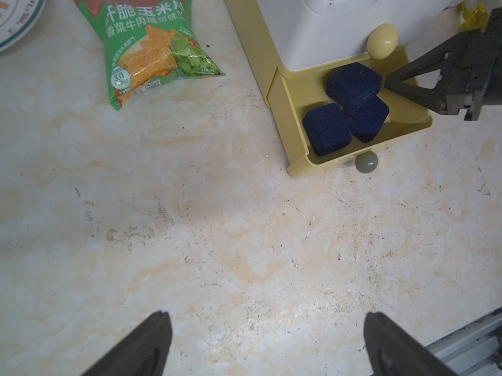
> How far forward, along the gripper's axis, is the green snack packet from the tips of the jaws in inches? Round it. Spell it out.
eight inches
> Lateral offset direction of the green snack packet relative to the TCP: left or right?
left
> how far do the fingers have to go forward to get to the grey knob
Report lengths in inches. Round it. Spell it out.
eight inches
> How far left or right of the fingertips is the grey knob in inches? Round it. Spell it out.
right five inches
